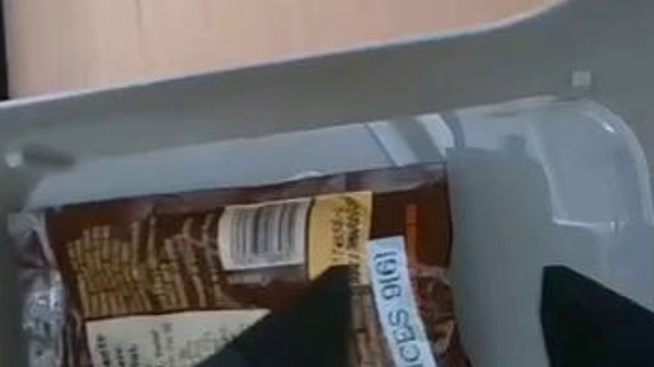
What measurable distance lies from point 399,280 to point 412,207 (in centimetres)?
1.7

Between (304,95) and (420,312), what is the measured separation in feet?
0.203

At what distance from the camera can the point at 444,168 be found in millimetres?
146

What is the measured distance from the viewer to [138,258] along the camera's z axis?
0.166m

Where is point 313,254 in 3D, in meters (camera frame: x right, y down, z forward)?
(-0.003, 0.017, 0.145)

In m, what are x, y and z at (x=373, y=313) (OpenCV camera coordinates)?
(0.011, 0.030, 0.139)

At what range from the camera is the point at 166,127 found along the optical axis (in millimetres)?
169

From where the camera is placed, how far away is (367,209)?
0.470 ft

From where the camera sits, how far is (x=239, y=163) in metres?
0.172

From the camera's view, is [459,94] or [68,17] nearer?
[459,94]

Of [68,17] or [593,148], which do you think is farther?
[68,17]

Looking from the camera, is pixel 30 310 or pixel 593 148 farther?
pixel 30 310

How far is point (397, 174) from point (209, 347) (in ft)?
0.217

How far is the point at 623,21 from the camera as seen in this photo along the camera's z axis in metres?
0.106

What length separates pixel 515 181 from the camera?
15.4 cm

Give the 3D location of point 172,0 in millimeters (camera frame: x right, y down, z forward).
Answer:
(-43, -52, 179)

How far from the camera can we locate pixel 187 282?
6.28 inches

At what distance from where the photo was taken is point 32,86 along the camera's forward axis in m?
0.188

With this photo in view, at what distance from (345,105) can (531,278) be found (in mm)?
67

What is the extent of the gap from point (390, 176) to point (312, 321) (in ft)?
0.235

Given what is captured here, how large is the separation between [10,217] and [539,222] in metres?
0.146
